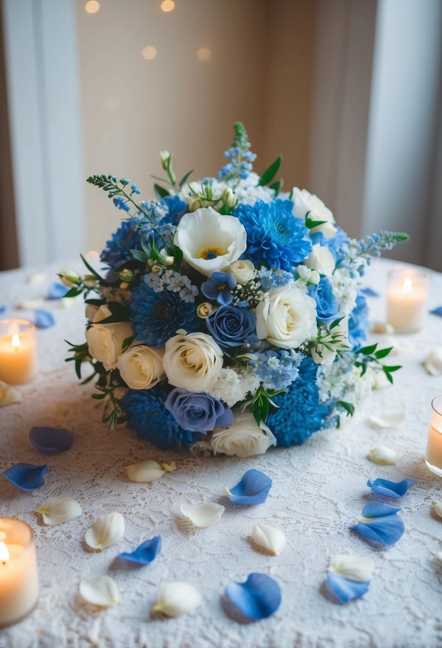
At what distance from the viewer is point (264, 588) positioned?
655mm

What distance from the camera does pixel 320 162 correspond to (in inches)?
114

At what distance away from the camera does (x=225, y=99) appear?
3.07 metres

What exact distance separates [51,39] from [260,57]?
3.72 ft

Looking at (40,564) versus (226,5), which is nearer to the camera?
(40,564)

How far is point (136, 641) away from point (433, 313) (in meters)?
1.14

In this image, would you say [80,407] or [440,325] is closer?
[80,407]

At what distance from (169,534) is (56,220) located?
7.27ft

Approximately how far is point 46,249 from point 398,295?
185 cm

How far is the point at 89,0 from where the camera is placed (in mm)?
2592

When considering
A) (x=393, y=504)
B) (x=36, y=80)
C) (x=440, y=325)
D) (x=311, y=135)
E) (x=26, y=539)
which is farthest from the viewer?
(x=311, y=135)

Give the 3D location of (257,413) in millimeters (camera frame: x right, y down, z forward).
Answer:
(53, 131, 884)

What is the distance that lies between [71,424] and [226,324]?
1.24 feet

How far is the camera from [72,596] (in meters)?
0.66

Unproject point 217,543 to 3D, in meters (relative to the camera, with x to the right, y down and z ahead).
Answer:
(0.00, 0.27, 0.75)

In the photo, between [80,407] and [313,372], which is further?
[80,407]

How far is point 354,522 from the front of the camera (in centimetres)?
78

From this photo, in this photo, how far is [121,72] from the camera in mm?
2762

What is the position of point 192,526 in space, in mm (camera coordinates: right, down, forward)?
(-36, 260, 774)

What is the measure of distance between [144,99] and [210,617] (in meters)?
2.64

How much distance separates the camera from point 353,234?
9.14ft

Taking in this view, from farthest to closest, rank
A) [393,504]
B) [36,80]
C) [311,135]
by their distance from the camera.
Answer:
[311,135] → [36,80] → [393,504]

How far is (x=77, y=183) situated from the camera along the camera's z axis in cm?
274
